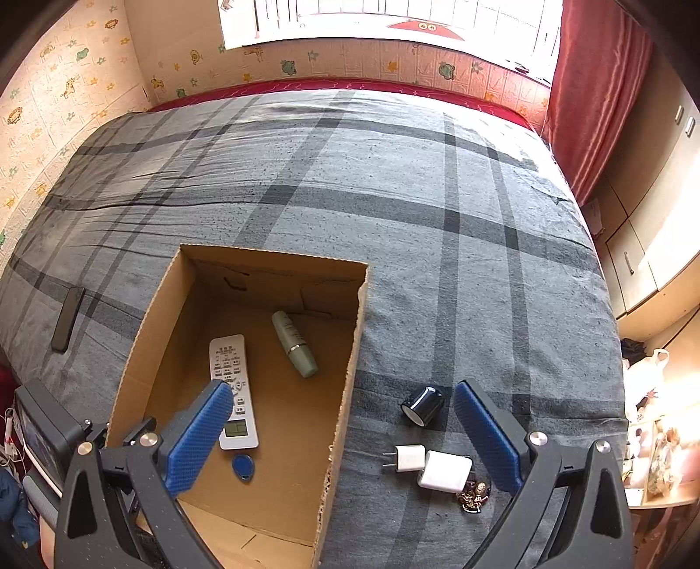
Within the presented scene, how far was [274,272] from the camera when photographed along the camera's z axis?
0.273 metres

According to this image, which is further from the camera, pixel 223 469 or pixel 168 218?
pixel 168 218

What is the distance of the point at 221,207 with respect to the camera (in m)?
0.446

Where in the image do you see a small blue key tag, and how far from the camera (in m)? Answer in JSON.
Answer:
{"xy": [244, 467], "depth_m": 0.245}

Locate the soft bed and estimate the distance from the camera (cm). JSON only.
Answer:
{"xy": [394, 197], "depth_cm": 44.0}

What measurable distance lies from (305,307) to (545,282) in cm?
38.2

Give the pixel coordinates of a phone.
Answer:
(68, 317)

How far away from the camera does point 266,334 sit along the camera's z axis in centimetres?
32.9

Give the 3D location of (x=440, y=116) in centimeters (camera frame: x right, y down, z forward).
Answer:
(26.5, -52.0, 58.3)

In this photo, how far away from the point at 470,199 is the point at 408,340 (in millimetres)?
312

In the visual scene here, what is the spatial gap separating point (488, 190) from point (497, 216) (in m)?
0.079

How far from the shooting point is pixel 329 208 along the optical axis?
43.0 cm

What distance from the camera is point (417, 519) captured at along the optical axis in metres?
0.218

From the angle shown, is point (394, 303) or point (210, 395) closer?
point (210, 395)

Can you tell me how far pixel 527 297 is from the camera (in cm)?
34.3

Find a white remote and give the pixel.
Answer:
(233,382)

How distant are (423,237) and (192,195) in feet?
1.569

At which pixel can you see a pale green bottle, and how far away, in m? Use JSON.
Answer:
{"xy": [295, 344], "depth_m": 0.299}

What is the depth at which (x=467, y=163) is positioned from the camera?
0.496 metres

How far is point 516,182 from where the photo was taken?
0.475 metres

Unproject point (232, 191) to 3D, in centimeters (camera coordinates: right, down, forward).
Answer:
(-22.3, -22.0, 46.6)

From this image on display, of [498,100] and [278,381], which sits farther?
[498,100]
